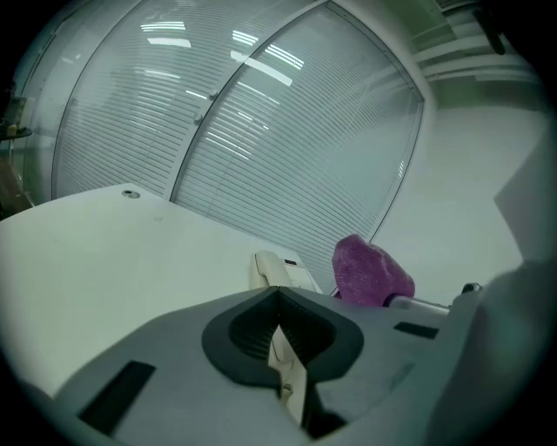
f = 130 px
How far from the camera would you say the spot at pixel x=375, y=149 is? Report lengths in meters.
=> 0.582 meters
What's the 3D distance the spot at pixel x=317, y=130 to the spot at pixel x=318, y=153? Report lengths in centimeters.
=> 10.4 centimeters
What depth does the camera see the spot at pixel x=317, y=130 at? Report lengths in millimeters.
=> 490 millimeters
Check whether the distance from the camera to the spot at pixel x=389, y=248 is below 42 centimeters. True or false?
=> False
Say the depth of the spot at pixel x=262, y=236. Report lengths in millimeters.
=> 600 millimeters
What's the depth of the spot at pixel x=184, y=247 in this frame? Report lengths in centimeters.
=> 27.6 centimeters
